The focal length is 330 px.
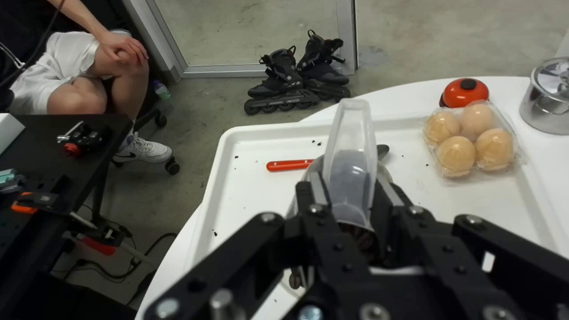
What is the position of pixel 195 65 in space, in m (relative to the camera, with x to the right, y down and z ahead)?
(-0.580, -0.622, 2.127)

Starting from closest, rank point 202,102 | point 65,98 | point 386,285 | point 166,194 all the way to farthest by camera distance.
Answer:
point 386,285 → point 65,98 → point 166,194 → point 202,102

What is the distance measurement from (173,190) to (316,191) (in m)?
1.526

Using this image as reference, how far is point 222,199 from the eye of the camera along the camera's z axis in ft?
1.695

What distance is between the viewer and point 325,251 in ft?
0.319

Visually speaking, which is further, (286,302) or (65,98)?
(65,98)

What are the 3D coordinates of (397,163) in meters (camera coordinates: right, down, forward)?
(0.169, 0.005, 0.488)

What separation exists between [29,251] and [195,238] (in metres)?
0.212

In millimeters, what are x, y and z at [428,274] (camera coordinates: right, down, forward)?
(42, 33, 95)

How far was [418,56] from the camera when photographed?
5.637 ft

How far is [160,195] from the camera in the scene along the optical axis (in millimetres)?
1566

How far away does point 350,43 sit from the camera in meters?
1.612

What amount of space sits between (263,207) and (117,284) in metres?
1.162

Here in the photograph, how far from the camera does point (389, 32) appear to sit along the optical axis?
189.5cm

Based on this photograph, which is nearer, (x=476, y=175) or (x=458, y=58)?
(x=476, y=175)

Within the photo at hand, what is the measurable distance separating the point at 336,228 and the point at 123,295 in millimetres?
1466

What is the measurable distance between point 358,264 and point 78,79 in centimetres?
128.7

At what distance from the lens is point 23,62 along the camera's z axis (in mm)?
1073

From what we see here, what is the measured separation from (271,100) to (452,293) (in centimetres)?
163.7

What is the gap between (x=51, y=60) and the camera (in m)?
1.105

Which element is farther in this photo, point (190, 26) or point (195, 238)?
point (190, 26)

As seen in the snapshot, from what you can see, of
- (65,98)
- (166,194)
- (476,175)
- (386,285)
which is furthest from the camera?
(166,194)

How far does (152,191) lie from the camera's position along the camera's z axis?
1593 millimetres
